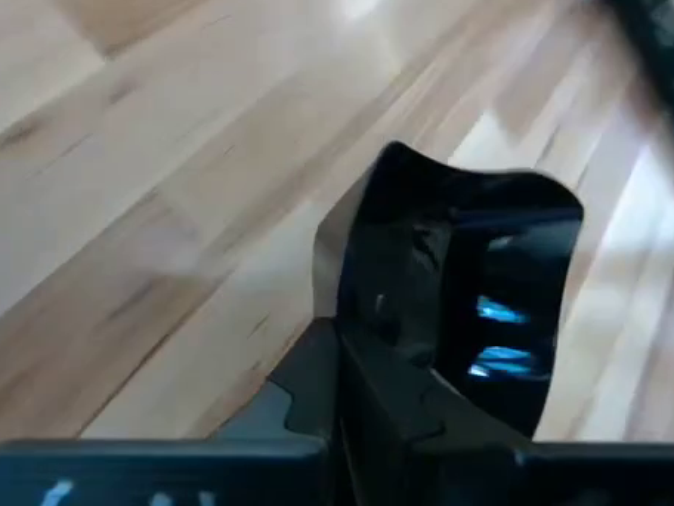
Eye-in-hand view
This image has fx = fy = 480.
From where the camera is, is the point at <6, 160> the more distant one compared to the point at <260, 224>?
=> no
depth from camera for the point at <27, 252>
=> around 14.1 cm
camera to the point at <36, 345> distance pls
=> around 13.9 cm
